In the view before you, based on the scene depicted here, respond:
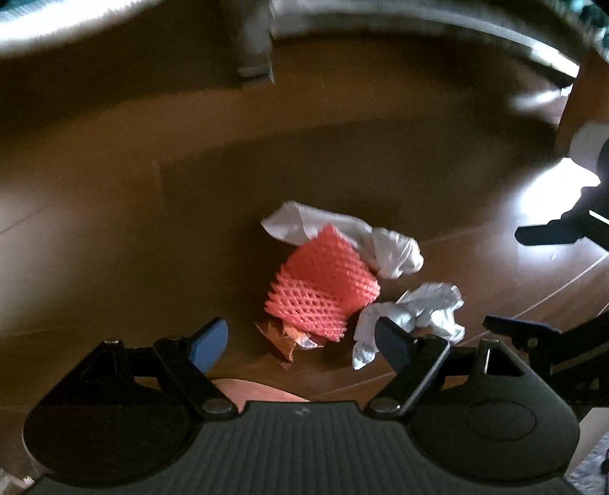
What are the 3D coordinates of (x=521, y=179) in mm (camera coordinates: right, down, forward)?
(289, -96, 277)

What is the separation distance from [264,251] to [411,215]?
151 millimetres

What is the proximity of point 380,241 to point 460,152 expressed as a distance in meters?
0.150

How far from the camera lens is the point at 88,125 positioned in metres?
0.226

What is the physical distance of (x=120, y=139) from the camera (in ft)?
0.766

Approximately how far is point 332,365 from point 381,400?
24.3cm

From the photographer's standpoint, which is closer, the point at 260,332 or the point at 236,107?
the point at 236,107

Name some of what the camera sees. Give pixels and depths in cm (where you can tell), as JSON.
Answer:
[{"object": "brown floor", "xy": [114, 198], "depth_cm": 24.1}, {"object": "pink net", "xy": [324, 286]}]

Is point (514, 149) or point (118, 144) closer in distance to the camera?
point (118, 144)

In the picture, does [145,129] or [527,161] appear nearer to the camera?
[145,129]

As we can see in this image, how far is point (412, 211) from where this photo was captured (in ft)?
0.888

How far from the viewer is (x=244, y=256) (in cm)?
26.2

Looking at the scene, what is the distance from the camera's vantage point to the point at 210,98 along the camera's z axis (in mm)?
237

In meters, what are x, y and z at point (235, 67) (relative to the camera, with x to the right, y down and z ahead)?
(-0.064, -0.185, 0.235)

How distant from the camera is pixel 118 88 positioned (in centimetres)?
22.4

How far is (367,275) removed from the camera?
0.239 metres

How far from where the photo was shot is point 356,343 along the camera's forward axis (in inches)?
11.15

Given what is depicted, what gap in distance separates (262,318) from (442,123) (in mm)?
282
